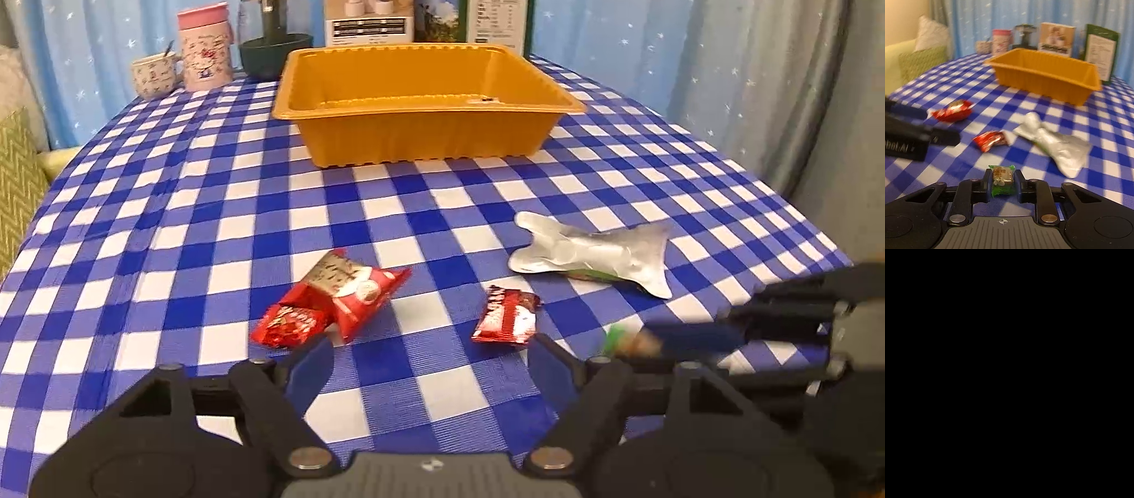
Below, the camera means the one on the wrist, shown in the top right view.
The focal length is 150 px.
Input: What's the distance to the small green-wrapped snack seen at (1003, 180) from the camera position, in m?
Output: 0.124
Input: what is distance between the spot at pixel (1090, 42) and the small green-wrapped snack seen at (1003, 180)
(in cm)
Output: 51.9
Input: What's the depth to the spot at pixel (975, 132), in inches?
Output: 9.5
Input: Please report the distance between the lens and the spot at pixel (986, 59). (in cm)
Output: 64.0
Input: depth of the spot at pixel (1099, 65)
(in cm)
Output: 45.2
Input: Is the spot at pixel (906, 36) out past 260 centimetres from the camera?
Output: No
